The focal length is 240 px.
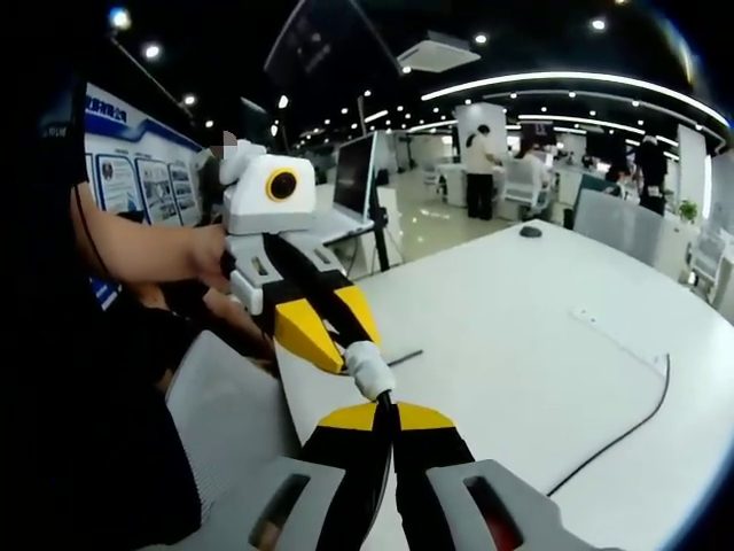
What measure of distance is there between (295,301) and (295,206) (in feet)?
0.271

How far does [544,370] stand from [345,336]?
0.364 m

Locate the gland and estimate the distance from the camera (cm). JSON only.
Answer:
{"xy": [367, 367], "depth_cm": 11.6}

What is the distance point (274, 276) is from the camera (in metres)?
0.145

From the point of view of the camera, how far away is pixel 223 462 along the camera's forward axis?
182 mm

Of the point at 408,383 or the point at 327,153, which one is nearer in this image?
the point at 408,383

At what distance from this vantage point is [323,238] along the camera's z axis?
1.930 ft

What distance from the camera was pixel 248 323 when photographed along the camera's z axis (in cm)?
84.5

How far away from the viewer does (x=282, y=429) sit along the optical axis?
1.021 ft

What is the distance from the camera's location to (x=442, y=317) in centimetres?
49.0

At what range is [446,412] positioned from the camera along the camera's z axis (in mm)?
305

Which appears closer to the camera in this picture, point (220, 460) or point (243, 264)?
point (243, 264)

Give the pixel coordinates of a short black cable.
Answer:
(381, 397)

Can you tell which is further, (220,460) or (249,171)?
(220,460)

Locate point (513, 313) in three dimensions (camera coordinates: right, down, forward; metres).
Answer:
(0.287, 0.059, 0.459)

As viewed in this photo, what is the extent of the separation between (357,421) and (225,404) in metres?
0.287

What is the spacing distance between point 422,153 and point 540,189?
336.0cm

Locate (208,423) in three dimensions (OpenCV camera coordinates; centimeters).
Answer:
(-20.9, 16.8, 20.8)

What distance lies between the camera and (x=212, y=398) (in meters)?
0.241
